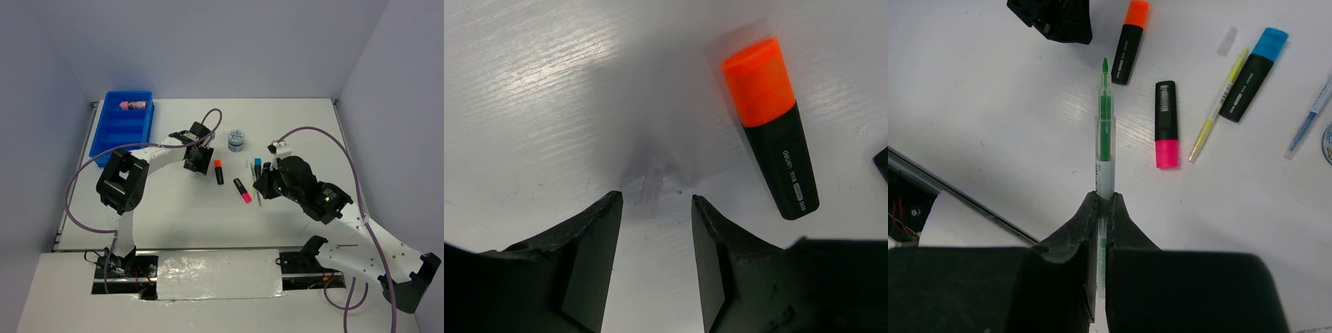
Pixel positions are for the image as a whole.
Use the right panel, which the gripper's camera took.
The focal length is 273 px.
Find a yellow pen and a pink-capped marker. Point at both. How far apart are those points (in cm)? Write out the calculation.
Yellow pen: at (1219, 104), depth: about 31.3 cm
Pink-capped marker: at (1166, 125), depth: about 32.0 cm
Difference in the image plane: about 6.5 cm
Depth difference = 32.0 - 31.3 = 0.7 cm
Straight-line distance = sqrt(difference in the image plane^2 + depth difference^2) = sqrt(6.5^2 + 0.7^2) = 6.5 cm
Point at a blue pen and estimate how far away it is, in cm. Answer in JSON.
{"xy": [1310, 118], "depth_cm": 28.6}
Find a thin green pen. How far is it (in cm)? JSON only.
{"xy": [1105, 131], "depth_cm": 12.5}
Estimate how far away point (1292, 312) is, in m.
0.285
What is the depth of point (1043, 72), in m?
0.392
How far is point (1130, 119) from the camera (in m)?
0.349
